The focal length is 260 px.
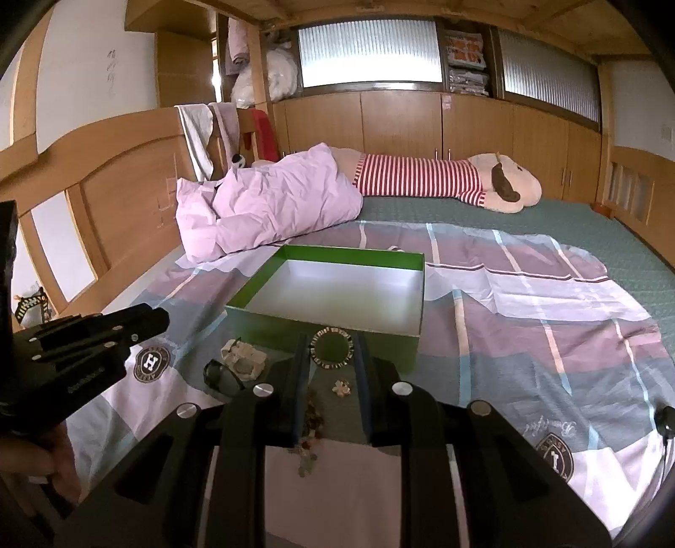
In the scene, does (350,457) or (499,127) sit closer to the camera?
(350,457)

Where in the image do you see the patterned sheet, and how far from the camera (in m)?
(527, 337), 0.318 m

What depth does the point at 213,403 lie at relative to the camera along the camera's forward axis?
0.29 meters

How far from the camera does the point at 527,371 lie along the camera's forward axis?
261mm

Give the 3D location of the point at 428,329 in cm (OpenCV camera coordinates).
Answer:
(14.6, 8.5, 37.5)

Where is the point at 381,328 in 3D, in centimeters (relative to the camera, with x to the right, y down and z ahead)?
(7.3, 8.3, 38.8)

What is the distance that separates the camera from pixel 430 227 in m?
0.69

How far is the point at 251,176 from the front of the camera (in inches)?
27.72

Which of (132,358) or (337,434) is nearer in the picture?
(337,434)

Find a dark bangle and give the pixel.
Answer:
[222,375]

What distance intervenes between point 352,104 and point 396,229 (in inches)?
29.68

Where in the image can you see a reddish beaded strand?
(310, 417)

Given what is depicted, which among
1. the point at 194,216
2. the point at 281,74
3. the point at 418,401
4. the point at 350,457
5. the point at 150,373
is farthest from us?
the point at 281,74

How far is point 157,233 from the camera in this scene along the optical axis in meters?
0.60

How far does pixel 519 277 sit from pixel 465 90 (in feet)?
4.03

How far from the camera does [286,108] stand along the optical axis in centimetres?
109.5

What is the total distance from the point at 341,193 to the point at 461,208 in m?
0.45

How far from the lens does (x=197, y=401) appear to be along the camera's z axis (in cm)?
28.9

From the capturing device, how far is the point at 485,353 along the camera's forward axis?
1.006ft

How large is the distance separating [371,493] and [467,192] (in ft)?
3.27
